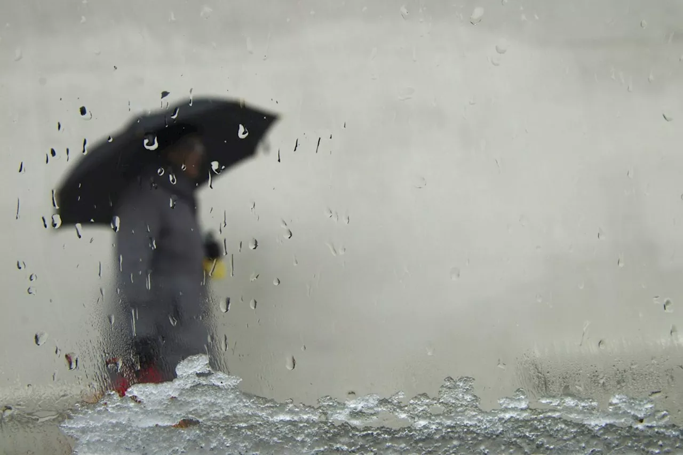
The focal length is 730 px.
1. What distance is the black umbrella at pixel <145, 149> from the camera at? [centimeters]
339.5 centimeters
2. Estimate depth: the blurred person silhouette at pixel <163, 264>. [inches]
133.1 inches
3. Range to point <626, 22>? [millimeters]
3550 millimeters
